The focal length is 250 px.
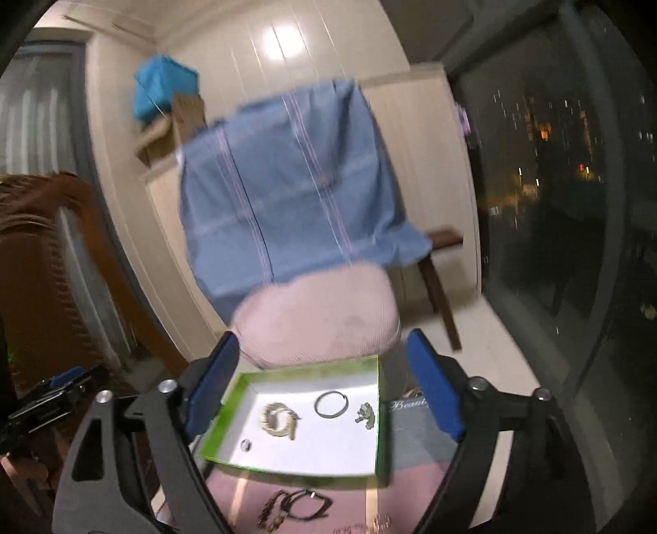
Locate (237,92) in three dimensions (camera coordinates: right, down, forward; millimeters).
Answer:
(-531, -1065, 1199)

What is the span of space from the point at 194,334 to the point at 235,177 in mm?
972

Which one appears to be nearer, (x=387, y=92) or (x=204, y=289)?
(x=387, y=92)

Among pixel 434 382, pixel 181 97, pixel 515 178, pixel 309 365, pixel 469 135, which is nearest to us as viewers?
pixel 434 382

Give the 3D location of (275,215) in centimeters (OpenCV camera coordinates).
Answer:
(-20.1, -21.5, 101.5)

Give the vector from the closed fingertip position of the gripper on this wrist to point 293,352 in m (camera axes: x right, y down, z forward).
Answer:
(-0.062, 0.131, 0.351)

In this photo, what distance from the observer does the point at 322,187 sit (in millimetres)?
976

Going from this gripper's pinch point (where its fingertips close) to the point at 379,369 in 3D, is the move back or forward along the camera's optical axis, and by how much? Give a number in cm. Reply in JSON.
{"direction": "forward", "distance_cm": 26.7}

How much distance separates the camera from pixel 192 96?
3.712 ft

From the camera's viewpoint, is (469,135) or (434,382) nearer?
(434,382)

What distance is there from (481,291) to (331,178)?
37.77 inches

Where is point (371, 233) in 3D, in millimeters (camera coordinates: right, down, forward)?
(193, -141, 1017)

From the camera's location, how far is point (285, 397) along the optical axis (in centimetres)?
45.4

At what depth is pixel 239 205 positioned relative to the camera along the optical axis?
1024 mm

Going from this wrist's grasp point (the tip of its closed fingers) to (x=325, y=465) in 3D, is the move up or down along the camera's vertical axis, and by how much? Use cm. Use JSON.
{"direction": "down", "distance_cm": 26.0}

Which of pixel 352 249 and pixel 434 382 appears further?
pixel 352 249

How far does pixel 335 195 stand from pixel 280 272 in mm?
388

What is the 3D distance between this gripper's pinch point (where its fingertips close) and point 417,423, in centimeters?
31.1

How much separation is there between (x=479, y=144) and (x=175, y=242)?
1592 mm

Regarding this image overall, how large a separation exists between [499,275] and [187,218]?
147.0 cm

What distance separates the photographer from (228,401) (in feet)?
1.361

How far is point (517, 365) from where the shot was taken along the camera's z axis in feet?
2.359

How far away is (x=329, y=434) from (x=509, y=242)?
0.927 m

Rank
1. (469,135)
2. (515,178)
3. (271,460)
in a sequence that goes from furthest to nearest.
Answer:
(469,135), (515,178), (271,460)

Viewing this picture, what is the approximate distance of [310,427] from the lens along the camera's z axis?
373mm

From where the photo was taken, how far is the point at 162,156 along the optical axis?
1.102 m

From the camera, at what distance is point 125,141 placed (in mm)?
976
